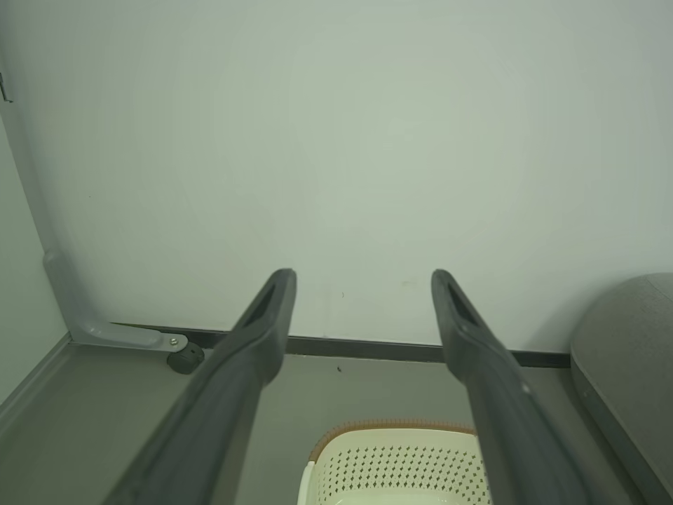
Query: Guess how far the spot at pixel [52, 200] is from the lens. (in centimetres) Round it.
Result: The range from the camera to the spot at pixel [52, 200] is 55cm.
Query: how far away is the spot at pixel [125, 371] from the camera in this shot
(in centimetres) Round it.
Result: Measured from the camera, the spot at pixel [125, 371] is 63cm away.
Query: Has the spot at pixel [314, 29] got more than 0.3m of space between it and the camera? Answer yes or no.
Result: yes
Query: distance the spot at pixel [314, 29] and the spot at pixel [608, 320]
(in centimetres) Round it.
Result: Measured point to point, the spot at pixel [314, 29] and the spot at pixel [608, 320] are 68cm apart.
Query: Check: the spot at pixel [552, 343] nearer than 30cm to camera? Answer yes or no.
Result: no
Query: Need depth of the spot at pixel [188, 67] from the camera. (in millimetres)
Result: The z-distance from the camera to the spot at pixel [188, 67] is 461mm.
